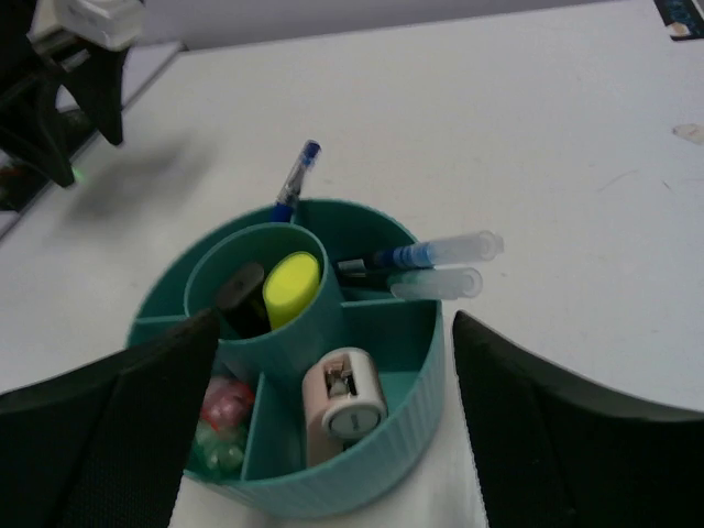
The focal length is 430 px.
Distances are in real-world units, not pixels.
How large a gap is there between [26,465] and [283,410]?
0.13 metres

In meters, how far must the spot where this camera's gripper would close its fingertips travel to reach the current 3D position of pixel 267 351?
0.04

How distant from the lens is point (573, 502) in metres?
0.07

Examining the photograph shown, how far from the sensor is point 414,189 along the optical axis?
37.1 centimetres

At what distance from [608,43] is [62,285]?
23.50 inches

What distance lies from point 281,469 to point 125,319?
22.9cm

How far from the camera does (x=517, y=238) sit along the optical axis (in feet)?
1.03

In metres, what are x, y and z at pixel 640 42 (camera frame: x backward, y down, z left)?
(-0.441, -0.236, -0.299)

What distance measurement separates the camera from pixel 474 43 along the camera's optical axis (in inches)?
20.28

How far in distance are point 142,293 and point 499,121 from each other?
1.174ft

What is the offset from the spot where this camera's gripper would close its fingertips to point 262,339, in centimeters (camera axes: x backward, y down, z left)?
(-1.2, 0.9, 2.7)

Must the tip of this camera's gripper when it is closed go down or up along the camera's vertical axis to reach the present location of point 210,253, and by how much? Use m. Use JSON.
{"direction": "up", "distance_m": 0.024}

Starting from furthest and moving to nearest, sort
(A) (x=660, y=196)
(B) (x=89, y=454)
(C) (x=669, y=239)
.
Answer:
(A) (x=660, y=196) > (C) (x=669, y=239) > (B) (x=89, y=454)

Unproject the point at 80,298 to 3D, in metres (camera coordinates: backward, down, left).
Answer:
(-0.370, 0.024, 0.235)

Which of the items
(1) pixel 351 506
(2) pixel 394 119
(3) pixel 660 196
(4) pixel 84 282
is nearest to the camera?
(1) pixel 351 506

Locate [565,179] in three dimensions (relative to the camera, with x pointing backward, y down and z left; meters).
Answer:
(-0.342, -0.072, -0.170)

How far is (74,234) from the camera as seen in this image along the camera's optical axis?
1.419ft

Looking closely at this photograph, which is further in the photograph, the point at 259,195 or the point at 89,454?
the point at 259,195

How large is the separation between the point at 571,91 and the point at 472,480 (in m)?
0.37

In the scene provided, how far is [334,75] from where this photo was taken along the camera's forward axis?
536 mm

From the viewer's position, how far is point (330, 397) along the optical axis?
0.538 ft

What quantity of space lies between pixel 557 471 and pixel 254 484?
110 millimetres

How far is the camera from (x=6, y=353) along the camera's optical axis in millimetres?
347

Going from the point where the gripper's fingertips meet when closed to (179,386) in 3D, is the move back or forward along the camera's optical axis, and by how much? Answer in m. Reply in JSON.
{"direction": "back", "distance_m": 0.033}

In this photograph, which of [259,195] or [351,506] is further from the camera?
[259,195]

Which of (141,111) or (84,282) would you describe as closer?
(84,282)

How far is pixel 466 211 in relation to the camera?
1.123 ft
